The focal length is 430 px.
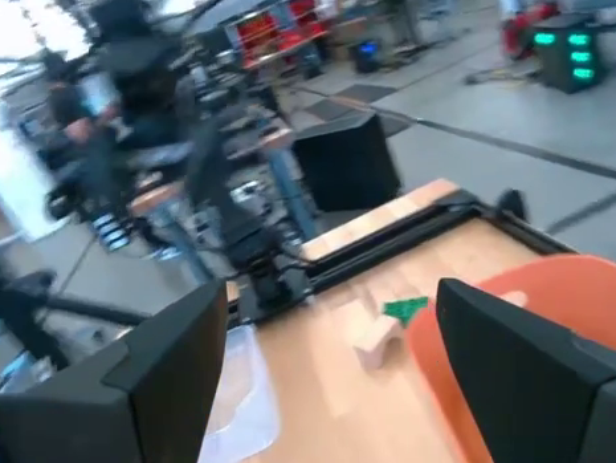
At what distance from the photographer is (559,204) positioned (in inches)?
79.15

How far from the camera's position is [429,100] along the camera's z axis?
4.138 meters

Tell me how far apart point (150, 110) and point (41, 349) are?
463mm

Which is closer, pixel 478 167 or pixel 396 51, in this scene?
pixel 478 167

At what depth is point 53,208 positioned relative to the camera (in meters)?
1.680

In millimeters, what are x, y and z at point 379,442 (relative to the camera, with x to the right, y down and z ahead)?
(71, 209, 426)

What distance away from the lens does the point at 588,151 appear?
2.315 metres

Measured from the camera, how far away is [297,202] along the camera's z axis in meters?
2.245

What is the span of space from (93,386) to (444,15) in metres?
6.845

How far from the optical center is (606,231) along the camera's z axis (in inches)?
68.84

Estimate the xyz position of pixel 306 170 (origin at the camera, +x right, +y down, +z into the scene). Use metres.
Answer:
(-0.010, -0.384, 2.685)

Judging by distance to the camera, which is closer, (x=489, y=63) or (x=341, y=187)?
(x=341, y=187)

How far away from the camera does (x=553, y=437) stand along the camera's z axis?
2.68 inches

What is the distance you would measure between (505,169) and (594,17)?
1.429 meters

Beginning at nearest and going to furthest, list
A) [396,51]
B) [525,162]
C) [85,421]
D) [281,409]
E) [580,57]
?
[85,421] < [281,409] < [525,162] < [580,57] < [396,51]

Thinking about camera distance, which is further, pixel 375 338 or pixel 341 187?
pixel 341 187

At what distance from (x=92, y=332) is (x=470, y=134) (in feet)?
9.446

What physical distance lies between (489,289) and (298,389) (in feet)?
0.864

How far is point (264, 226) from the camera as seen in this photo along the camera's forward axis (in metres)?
0.652

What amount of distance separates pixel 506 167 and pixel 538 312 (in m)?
2.362

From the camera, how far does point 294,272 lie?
715mm

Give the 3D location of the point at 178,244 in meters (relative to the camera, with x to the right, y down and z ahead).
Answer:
(-0.595, 0.060, 1.942)

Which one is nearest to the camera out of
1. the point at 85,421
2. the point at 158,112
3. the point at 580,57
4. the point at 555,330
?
the point at 85,421
